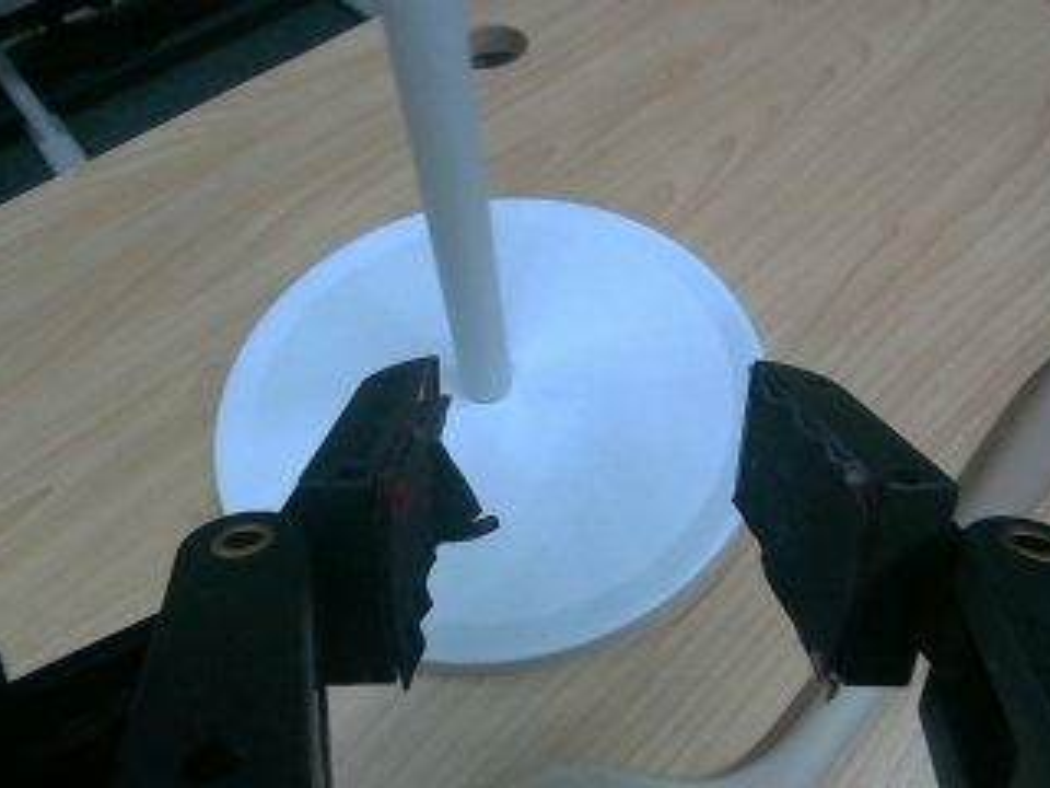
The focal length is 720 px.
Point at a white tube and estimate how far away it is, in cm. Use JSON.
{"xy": [457, 247], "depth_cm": 21.1}
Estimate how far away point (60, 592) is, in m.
0.251
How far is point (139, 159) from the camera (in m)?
0.389
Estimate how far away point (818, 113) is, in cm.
36.9
